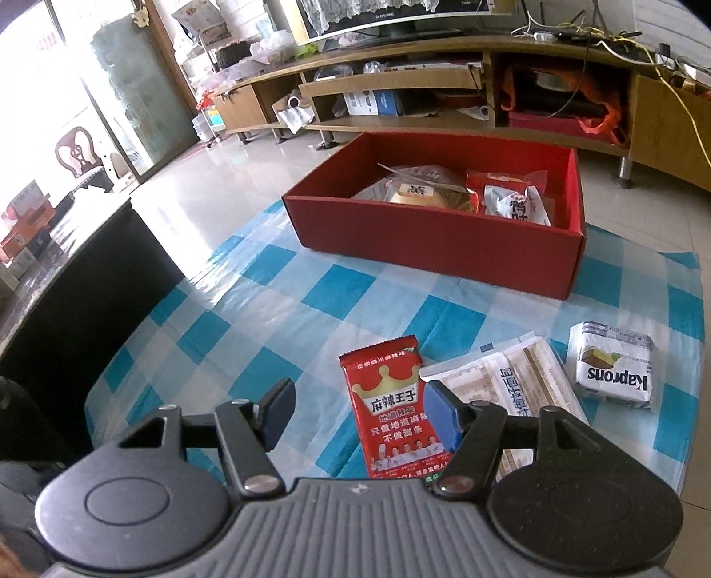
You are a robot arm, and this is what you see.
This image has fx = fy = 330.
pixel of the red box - 438,248
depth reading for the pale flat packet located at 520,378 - 19.7 centimetres.
